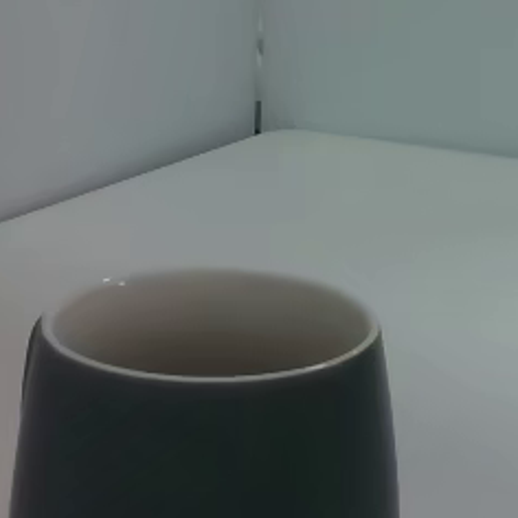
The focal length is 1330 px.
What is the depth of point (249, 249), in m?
0.683
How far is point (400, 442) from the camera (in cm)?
45.9
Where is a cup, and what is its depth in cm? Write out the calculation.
Pixel: (205, 429)
Edge pixels: (20, 440), (391, 440)
Size in pixels = 391 - 20 = 371 px
Real size: about 8.5 cm
Distance = focal length * real size / size in pixels = 1330 * 8.5 / 371 = 30.5 cm
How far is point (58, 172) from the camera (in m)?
0.764
